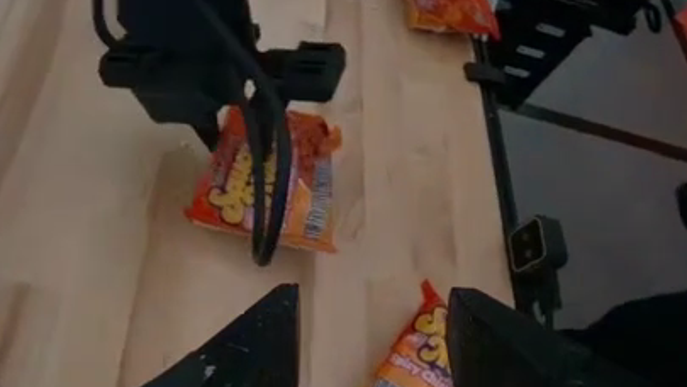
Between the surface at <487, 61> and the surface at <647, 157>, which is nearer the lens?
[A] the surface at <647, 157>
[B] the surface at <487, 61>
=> [B]
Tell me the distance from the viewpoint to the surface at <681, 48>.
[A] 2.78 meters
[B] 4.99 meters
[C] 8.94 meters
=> [A]
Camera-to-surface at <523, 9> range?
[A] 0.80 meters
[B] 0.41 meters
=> [A]
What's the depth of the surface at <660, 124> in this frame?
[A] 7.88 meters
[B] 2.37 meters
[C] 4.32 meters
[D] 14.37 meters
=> [B]
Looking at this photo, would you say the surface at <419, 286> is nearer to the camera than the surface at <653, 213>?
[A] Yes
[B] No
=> [A]
